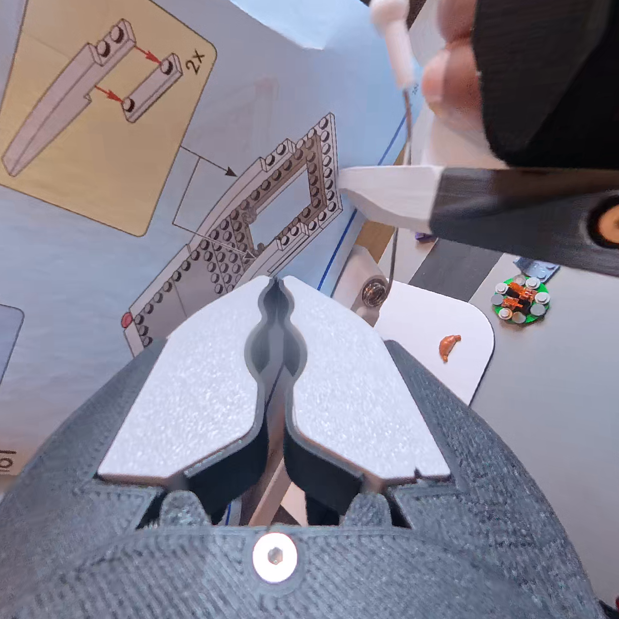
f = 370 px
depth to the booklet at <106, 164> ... 9.7 centimetres
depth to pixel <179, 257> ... 11.3 centimetres
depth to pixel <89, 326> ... 10.3 centimetres
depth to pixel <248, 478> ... 7.4 centimetres
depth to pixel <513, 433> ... 25.1 centimetres
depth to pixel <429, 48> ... 34.2 centimetres
